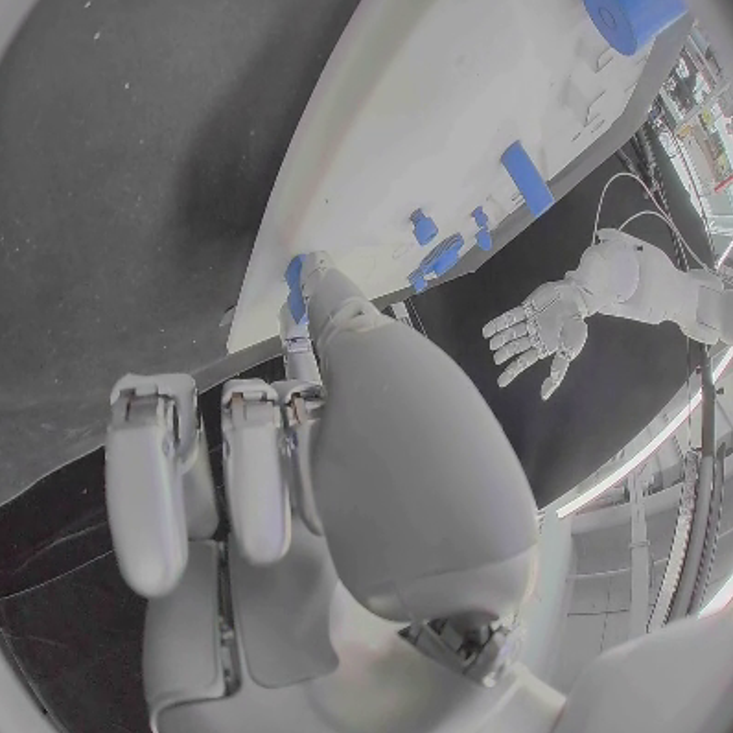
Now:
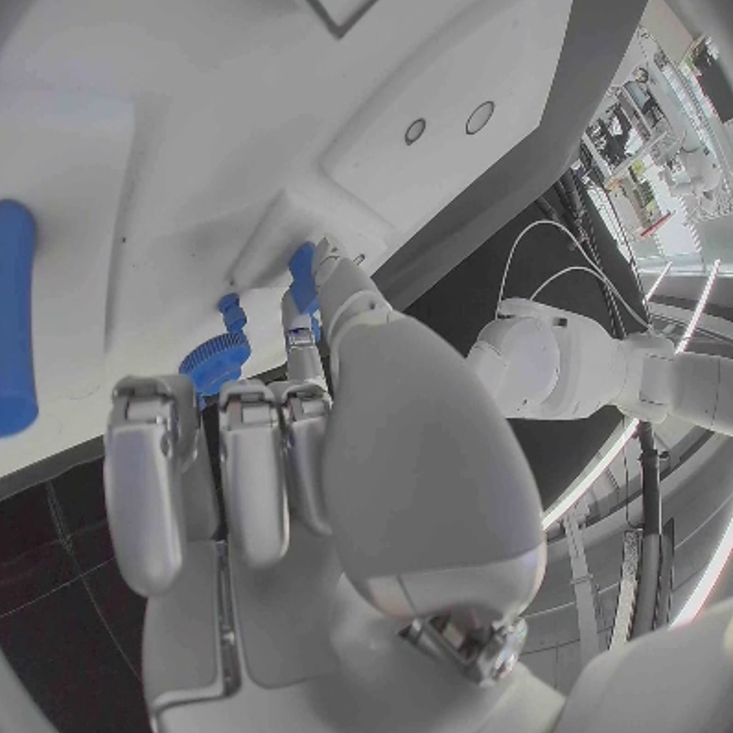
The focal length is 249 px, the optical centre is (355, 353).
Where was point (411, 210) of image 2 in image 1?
[554, 164]
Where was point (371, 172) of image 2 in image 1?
[552, 147]
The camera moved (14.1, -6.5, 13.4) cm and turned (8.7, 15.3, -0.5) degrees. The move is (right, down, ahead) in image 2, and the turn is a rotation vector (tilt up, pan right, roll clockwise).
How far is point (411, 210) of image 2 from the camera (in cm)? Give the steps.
Match in image 1: (554, 164)
Lens distortion: too large to triangulate
Depth by eye ≈ 17.1 cm
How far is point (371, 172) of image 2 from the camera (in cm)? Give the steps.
Match in image 1: (552, 147)
Lens distortion: too large to triangulate
Depth by eye ≈ 11.1 cm
